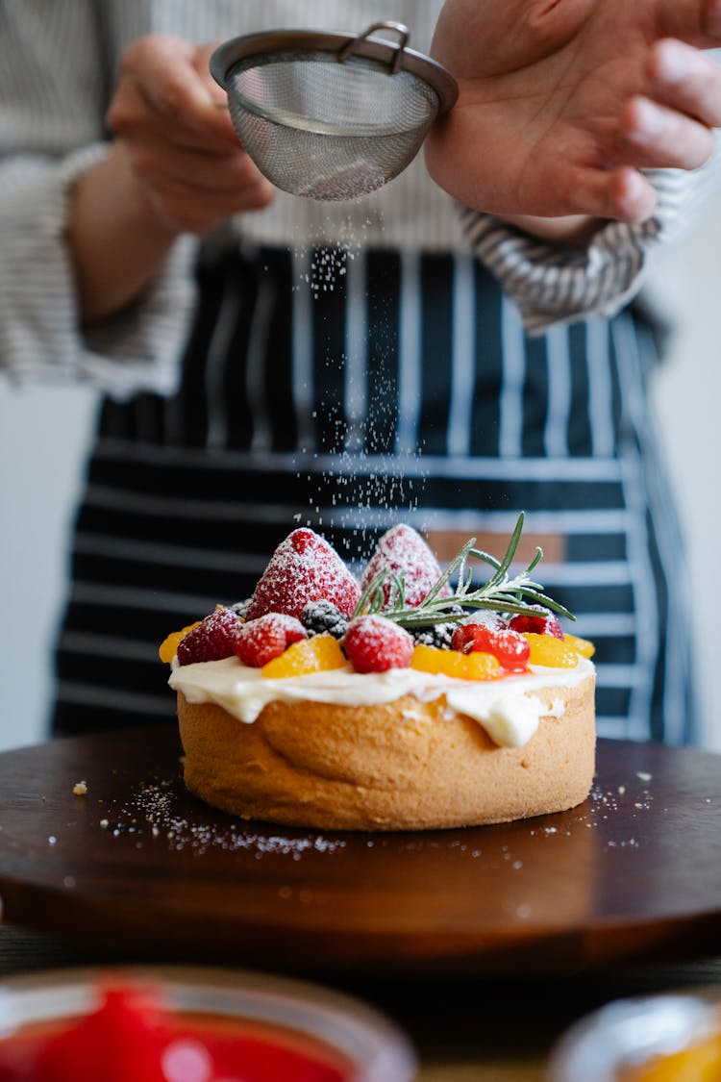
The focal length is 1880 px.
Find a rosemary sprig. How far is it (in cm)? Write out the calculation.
Position in the image: (463, 594)
Edge pixels: (356, 607), (539, 583)
Apparent size = sqrt((539 - 356)^2 + (607 - 583)^2) = 185 px
True size ≈ 7.1 cm
Depth = focal length * true size / apparent size = 1880 * 7.1 / 185 = 72.2 cm
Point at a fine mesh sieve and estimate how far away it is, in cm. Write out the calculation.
Position in the image: (330, 106)
Edge pixels: (228, 100), (446, 111)
Apparent size = sqrt((446 - 228)^2 + (111 - 100)^2) = 218 px
True size ≈ 8.2 cm
Depth = focal length * true size / apparent size = 1880 * 8.2 / 218 = 70.7 cm
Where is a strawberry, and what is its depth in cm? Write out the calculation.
Position in the image: (303, 578)
Edge pixels: (255, 590), (347, 568)
Apparent size = sqrt((347 - 255)^2 + (590 - 568)^2) = 95 px
True size ≈ 3.7 cm
Depth = focal length * true size / apparent size = 1880 * 3.7 / 95 = 73.2 cm
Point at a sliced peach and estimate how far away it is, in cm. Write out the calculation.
Position in the image: (457, 664)
Edge pixels: (413, 657), (502, 669)
Apparent size = sqrt((502 - 413)^2 + (669 - 657)^2) = 90 px
True size ≈ 3.2 cm
Depth = focal length * true size / apparent size = 1880 * 3.2 / 90 = 66.8 cm
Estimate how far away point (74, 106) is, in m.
1.04
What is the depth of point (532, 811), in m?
0.68
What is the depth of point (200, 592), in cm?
94.0
